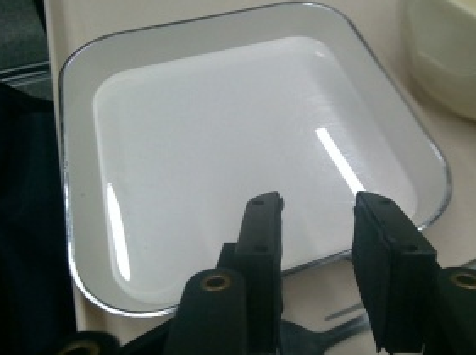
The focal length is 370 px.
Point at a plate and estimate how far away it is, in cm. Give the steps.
Position in the image: (229, 107)
Endpoints: (66, 198), (393, 88)
Apparent size = sqrt((393 - 66)^2 + (198 - 88)^2) = 345 px
True size: about 17.0 cm
Distance = focal length * true size / apparent size = 370 * 17.0 / 345 = 18.2 cm
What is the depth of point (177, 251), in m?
0.152
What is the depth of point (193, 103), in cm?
19.2
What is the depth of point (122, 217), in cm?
15.9
